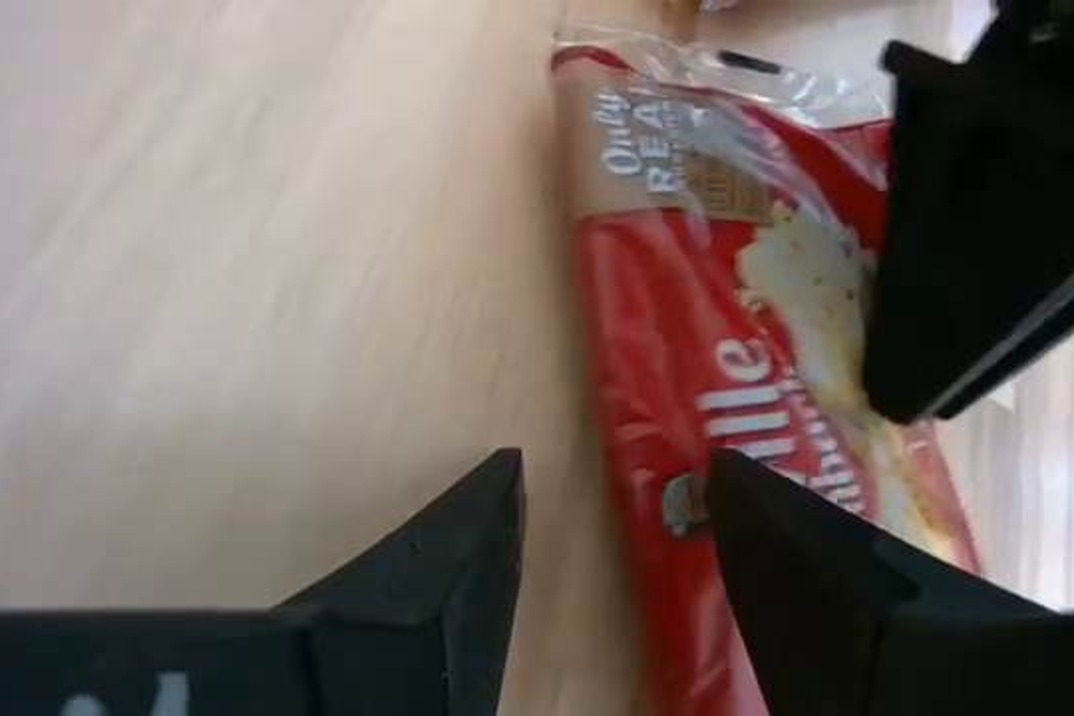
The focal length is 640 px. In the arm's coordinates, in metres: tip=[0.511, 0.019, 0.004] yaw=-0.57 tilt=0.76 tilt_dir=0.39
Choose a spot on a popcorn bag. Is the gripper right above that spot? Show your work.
Popcorn bag: at (722, 158)
Where the gripper would land: (625, 470)
Offset right in the picture: about 0.018 m
Offset up in the picture: about 0.059 m
Picture right, in the arm's axes = (cos(yaw), sin(yaw)) = (cos(-0.57), sin(-0.57)) = (0.842, -0.540)
Picture up, in the arm's axes = (-sin(yaw), cos(yaw)) = (0.540, 0.842)
Move = offset right * picture right + offset up * picture up = 0.018 * (0.842, -0.540) + 0.059 * (0.540, 0.842) = (0.047, 0.040) m
Goal = tip + move = (0.511, 0.019) + (0.047, 0.040) = (0.558, 0.059) m
Length of the move = sqrt(0.047^2 + 0.040^2) = 0.062 m
Lined up (within 0.02 m)? 0.062 >= 0.02, so no
